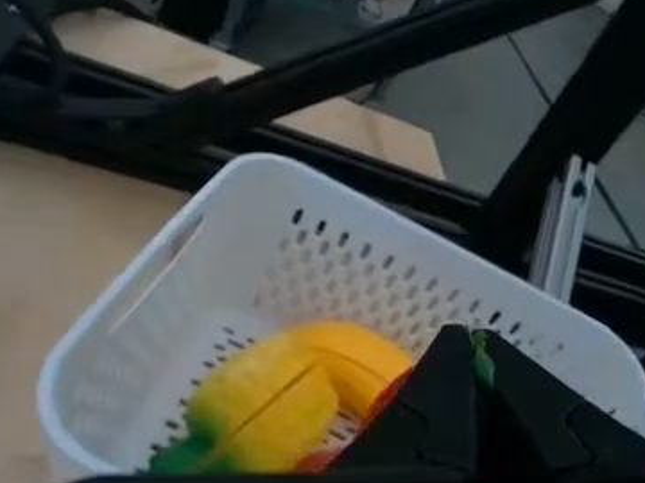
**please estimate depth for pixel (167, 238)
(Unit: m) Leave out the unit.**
0.197

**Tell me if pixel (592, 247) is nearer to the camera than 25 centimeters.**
No

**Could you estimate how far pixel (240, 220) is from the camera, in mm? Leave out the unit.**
260

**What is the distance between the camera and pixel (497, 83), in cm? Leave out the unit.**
286.5

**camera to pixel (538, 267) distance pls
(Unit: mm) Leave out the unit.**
324

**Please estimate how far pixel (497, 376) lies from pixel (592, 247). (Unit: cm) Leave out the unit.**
40.9

